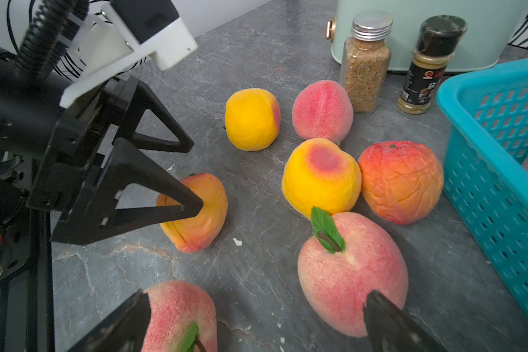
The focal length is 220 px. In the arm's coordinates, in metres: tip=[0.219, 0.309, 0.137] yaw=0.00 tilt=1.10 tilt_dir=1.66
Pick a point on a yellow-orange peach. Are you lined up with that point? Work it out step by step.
Yellow-orange peach: pixel (191, 232)
Going straight down, the gripper lands at: (284, 303)
Gap right in the image ≈ -0.080 m
Gap up in the image ≈ 0.049 m
Image right, in the arm's axes = (cos(yaw), sin(yaw)) = (cos(0.00), sin(0.00)) = (1.000, 0.000)
Image up, in the arm's axes = (-sin(yaw), cos(yaw)) = (0.000, 1.000)
Move = gap right × image right + gap up × image up = -0.080 × (1.000, 0.000) + 0.049 × (0.000, 1.000) = (-0.080, 0.049) m
New position = tip + move = (0.219, 0.309) + (-0.080, 0.049) = (0.139, 0.358) m
Length of the move = √((-0.080)² + 0.049²) = 0.094 m
Lined up (within 0.02 m)? 0.094 ≥ 0.02, so no
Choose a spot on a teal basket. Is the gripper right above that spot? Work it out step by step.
Teal basket: pixel (521, 100)
Going straight down, the gripper lands at: (284, 303)
Gap right in the image ≈ 0.225 m
Gap up in the image ≈ 0.138 m
Image right, in the arm's axes = (cos(yaw), sin(yaw)) = (cos(0.00), sin(0.00)) = (1.000, 0.000)
Image up, in the arm's axes = (-sin(yaw), cos(yaw)) = (0.000, 1.000)
Move = gap right × image right + gap up × image up = 0.225 × (1.000, 0.000) + 0.138 × (0.000, 1.000) = (0.225, 0.138) m
New position = tip + move = (0.219, 0.309) + (0.225, 0.138) = (0.444, 0.447) m
Length of the move = √(0.225² + 0.138²) = 0.264 m
Lined up (within 0.02 m)? 0.264 ≥ 0.02, so no
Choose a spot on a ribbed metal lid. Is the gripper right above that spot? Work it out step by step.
Ribbed metal lid: pixel (372, 22)
Going straight down, the gripper lands at: (284, 303)
Gap right in the image ≈ 0.120 m
Gap up in the image ≈ 0.240 m
Image right, in the arm's axes = (cos(yaw), sin(yaw)) = (cos(0.00), sin(0.00)) = (1.000, 0.000)
Image up, in the arm's axes = (-sin(yaw), cos(yaw)) = (0.000, 1.000)
Move = gap right × image right + gap up × image up = 0.120 × (1.000, 0.000) + 0.240 × (0.000, 1.000) = (0.120, 0.240) m
New position = tip + move = (0.219, 0.309) + (0.120, 0.240) = (0.339, 0.549) m
Length of the move = √(0.120² + 0.240²) = 0.268 m
Lined up (within 0.02 m)? 0.268 ≥ 0.02, so no
